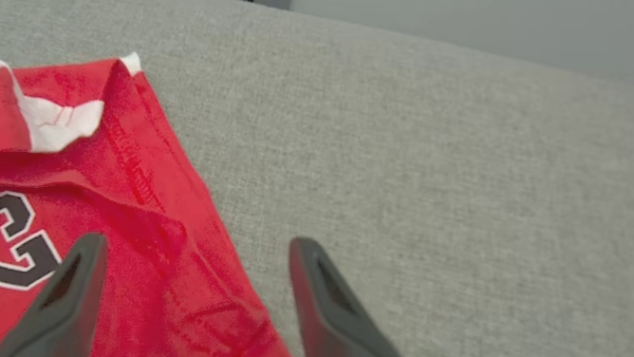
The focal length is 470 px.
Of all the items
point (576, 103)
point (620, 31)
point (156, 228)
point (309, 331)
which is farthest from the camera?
point (620, 31)

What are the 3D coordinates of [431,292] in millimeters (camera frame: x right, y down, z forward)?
(36, 37, 158)

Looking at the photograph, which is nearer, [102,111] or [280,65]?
[102,111]

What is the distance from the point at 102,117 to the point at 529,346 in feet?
0.522

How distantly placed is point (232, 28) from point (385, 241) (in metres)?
0.125

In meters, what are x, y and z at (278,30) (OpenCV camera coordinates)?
(-0.019, -0.070, 0.227)

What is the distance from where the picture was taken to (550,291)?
170mm

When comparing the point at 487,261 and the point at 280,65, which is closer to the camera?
the point at 487,261

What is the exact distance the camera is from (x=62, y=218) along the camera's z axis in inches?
5.08

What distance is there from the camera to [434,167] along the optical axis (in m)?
0.191

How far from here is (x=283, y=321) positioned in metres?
0.140

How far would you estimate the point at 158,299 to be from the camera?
0.125 metres

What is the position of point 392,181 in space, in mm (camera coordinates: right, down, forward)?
(26, 1, 182)

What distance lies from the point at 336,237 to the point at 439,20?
41.7 centimetres

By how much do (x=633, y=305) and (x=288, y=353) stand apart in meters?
0.119

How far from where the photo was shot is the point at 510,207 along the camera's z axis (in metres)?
0.188

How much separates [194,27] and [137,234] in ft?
0.391

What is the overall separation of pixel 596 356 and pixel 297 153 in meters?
0.115

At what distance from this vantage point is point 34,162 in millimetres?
134

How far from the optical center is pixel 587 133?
0.225 metres

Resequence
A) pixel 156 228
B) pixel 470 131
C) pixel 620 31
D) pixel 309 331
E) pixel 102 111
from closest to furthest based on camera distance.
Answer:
pixel 309 331, pixel 156 228, pixel 102 111, pixel 470 131, pixel 620 31

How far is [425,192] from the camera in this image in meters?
0.182

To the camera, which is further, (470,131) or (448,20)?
(448,20)
